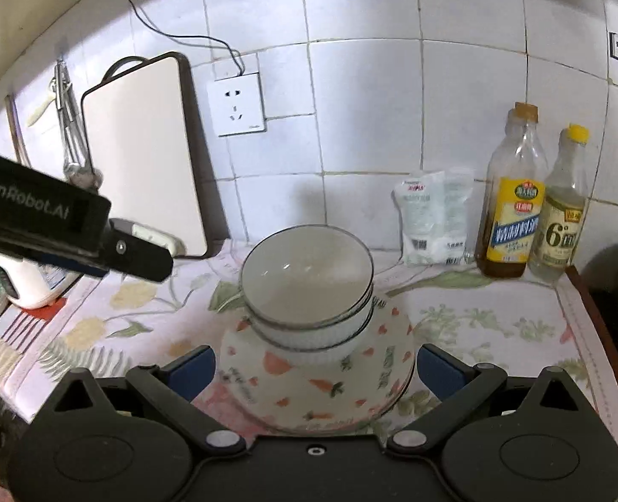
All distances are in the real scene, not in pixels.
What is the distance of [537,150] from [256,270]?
1.290ft

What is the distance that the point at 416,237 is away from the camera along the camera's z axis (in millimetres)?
444

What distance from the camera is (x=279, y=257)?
31.4cm

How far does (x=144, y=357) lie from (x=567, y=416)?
0.447 m

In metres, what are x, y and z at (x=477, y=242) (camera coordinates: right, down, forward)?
(0.267, -0.017, 0.452)

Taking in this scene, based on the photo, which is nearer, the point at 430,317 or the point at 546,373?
the point at 546,373

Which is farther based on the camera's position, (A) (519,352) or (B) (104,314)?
(B) (104,314)

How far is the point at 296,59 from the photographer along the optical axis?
0.393 metres

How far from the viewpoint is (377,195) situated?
1.590ft

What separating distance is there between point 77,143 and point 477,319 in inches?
32.30

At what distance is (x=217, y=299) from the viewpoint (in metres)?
0.460

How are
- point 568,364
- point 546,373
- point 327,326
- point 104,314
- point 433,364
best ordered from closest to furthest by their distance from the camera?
point 546,373, point 433,364, point 327,326, point 568,364, point 104,314

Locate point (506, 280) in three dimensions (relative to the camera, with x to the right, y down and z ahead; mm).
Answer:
(306, 40, 421)

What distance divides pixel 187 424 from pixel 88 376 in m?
0.039

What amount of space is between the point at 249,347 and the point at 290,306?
0.337 ft

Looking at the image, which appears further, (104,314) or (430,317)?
(104,314)

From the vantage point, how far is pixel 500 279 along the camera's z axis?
1.393ft

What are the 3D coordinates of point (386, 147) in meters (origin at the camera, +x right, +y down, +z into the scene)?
(0.113, -0.154, 0.438)

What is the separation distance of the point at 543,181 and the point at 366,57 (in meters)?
0.297

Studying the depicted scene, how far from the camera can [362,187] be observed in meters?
0.483

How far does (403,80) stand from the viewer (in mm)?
376

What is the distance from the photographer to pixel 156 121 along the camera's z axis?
1.511 feet

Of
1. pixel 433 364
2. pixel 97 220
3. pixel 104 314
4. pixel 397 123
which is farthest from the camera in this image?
pixel 104 314
